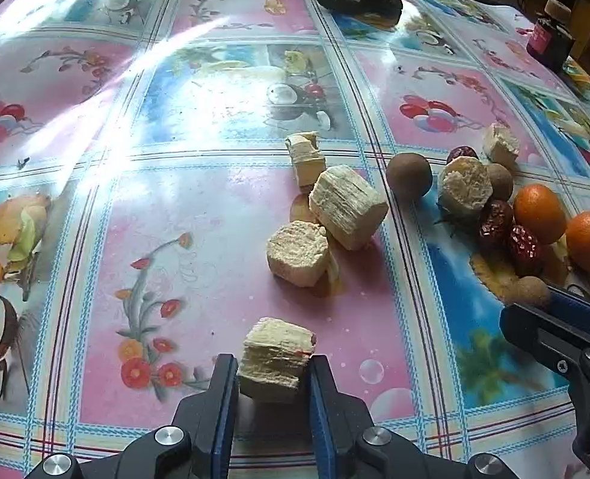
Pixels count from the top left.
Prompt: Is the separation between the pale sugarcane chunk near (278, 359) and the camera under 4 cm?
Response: No.

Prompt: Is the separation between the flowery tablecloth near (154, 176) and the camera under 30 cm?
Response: Yes.

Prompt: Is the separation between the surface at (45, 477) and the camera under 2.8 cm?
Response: No.

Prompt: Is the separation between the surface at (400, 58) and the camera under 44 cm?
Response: Yes.

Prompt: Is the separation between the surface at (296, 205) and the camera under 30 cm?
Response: Yes.

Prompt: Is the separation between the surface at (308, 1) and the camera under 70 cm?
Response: Yes.

